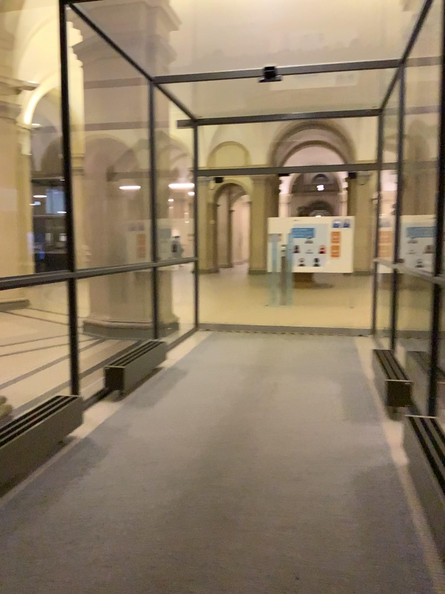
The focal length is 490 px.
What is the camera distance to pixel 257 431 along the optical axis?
3.59 m

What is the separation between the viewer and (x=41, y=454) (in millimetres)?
3045

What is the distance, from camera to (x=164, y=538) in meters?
2.30

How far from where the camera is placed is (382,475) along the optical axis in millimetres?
2896

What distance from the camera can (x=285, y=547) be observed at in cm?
223

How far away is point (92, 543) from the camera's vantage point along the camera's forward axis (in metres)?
2.28

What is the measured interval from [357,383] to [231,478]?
218 cm

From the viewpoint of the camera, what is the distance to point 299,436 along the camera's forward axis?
11.5 ft

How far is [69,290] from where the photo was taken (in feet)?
12.5

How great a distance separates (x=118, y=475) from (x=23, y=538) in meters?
0.70

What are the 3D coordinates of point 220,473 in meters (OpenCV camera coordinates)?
(-0.01, 1.09, 2.94)

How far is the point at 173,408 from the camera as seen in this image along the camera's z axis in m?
4.11

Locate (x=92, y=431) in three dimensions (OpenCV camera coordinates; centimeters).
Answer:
(-93, 102, 358)

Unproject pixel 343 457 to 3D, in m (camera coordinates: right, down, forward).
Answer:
(0.78, 1.06, 3.16)

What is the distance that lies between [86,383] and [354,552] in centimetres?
308

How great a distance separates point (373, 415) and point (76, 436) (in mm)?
2237
